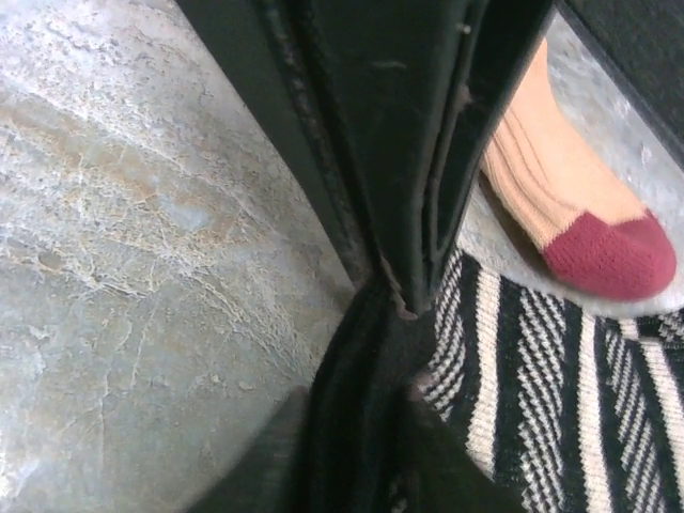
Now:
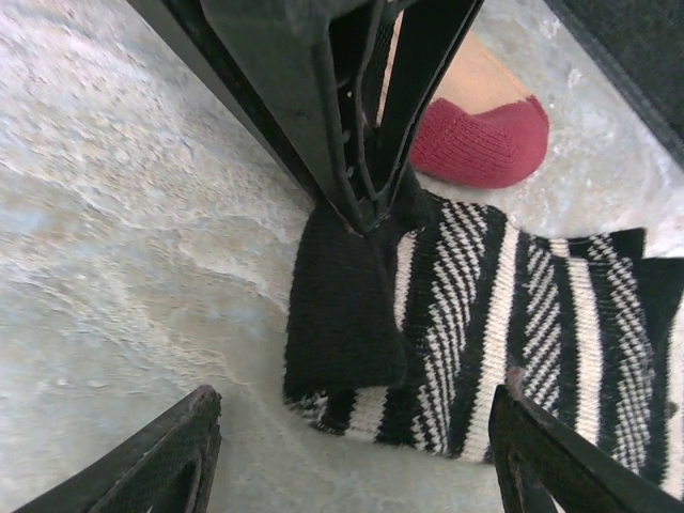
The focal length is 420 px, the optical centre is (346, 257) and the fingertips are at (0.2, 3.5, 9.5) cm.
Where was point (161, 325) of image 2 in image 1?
[304, 336]
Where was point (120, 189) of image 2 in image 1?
[271, 201]
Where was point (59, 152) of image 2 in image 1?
[222, 160]
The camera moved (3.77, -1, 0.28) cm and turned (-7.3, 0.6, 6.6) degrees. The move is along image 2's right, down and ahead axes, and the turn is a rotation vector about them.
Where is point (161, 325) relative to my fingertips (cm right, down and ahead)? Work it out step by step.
Same point in image 1: (304, 336)
Lens distortion: small
Without the rotation = (304, 336) rotated by (7.3, -0.6, -6.6) degrees = (306, 286)
Parallax in x = 306 - 161 = 145 px
Pixels from centre = 306 - 346 = -40 px
Depth = (focal length * move right - pixels from centre * move ahead) / parallax = (420 * 3.77 - (-40) * 0.28) / 145 = (1583.4 - (-11.2)) / 145 = 1594.6 / 145 = 11.0 cm
Right of the camera = (x - centre x) * depth / focal length = (161 - 346) * 11.0 / 420 = -4.8 cm
Down from the camera = (y - centre y) * depth / focal length = (325 - 257) * 11.0 / 420 = 1.8 cm
From the fingertips = (right, down, depth) - fingertips = (-4.8, 1.8, 11.0) - (0.2, 3.5, 9.5) = (-5.0, -1.7, 1.5) cm
If I closed now, would that point be between the fingertips? no
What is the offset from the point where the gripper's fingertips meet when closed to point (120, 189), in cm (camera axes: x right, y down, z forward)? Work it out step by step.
Same point in image 1: (271, 201)
Lens distortion: small
Without the rotation = (271, 201) rotated by (7.3, -0.6, -6.6) degrees = (255, 155)
Parallax in x = 255 - 120 = 135 px
Pixels from centre = 255 - 346 = -91 px
Depth = (focal length * move right - pixels from centre * move ahead) / parallax = (420 * 3.77 - (-91) * 0.28) / 135 = (1583.4 - (-25.48)) / 135 = 1608.88 / 135 = 11.9 cm
Right of the camera = (x - centre x) * depth / focal length = (120 - 346) * 11.9 / 420 = -6.4 cm
Down from the camera = (y - centre y) * depth / focal length = (189 - 257) * 11.9 / 420 = -1.9 cm
From the fingertips = (right, down, depth) - fingertips = (-6.4, -1.9, 11.9) - (0.2, 3.5, 9.5) = (-6.6, -5.4, 2.4) cm
If I closed now, would that point be between the fingertips? no
